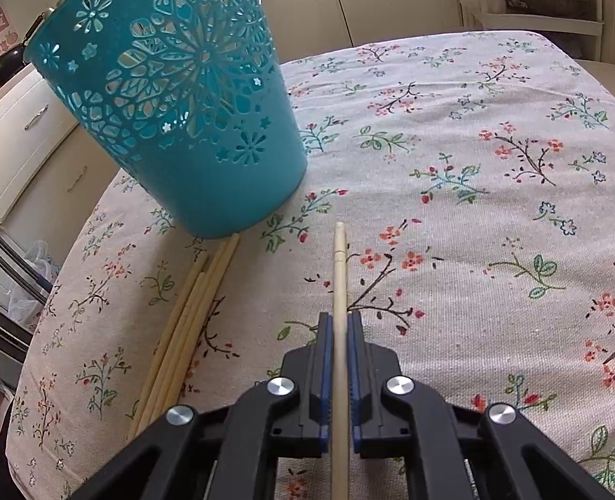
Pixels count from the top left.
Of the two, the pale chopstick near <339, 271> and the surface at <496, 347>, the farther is the pale chopstick near <339, 271>.
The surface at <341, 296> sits 13.4 cm from the camera.
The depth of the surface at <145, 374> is 14.8 cm.
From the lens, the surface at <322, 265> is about 15.3 cm away.
